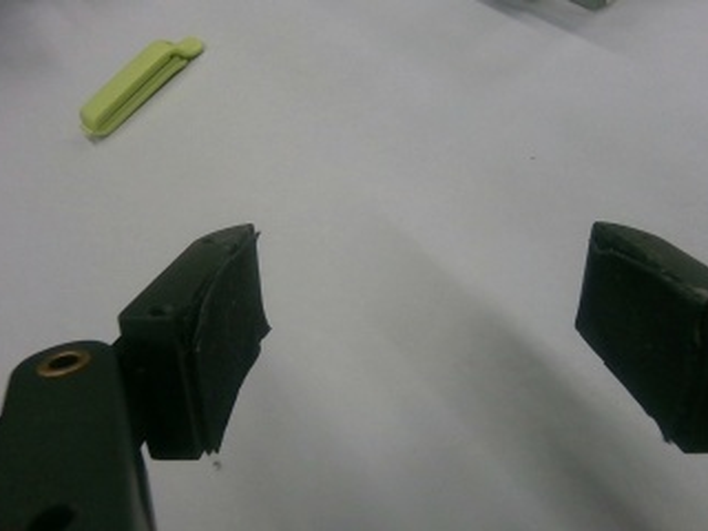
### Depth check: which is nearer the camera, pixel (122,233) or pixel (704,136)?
pixel (704,136)

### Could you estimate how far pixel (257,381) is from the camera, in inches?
5.6

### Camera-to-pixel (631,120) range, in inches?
5.9

